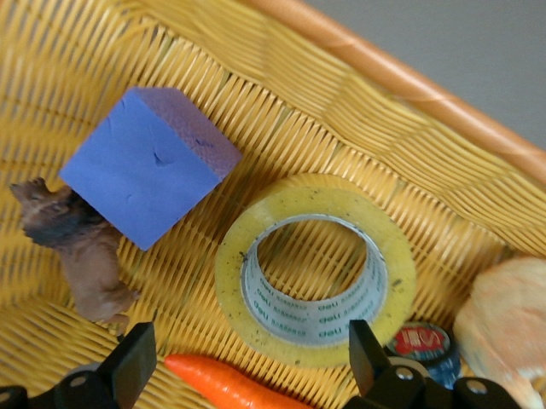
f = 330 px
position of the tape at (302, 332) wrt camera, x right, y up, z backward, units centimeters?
(1.7, -8.0, -20.7)
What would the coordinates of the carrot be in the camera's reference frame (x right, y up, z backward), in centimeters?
(-3.4, -13.3, -23.7)
